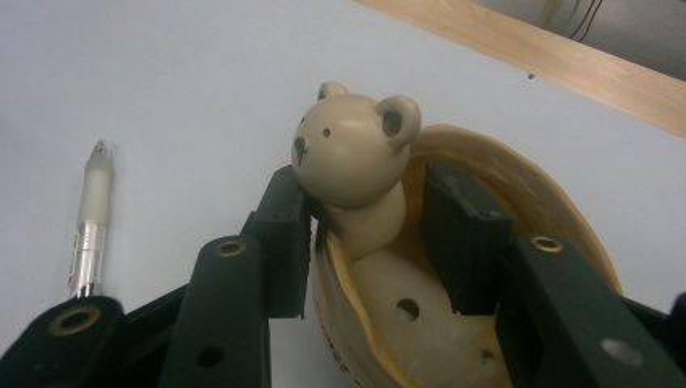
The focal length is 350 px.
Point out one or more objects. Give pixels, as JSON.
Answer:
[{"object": "bear holder", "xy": [452, 267]}]

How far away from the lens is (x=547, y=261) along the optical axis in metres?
0.066

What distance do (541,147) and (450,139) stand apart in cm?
13.7

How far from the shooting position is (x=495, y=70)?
0.244m

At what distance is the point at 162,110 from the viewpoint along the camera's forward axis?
8.37 inches

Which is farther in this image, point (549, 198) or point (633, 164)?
point (633, 164)

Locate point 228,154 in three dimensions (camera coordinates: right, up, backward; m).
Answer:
(-0.063, 0.022, -0.196)

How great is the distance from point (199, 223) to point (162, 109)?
88 mm

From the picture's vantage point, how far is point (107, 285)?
0.153 m

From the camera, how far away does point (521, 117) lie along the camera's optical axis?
0.220 meters

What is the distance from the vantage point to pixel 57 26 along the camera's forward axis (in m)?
0.255

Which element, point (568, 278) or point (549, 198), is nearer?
point (568, 278)

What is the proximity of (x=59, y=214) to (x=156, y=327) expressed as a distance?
151 millimetres

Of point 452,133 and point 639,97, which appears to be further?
point 639,97

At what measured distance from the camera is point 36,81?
0.222m

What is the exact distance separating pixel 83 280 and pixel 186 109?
0.371 ft

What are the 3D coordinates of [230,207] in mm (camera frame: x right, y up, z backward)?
(-56, -7, -177)

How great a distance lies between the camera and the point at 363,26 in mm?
269
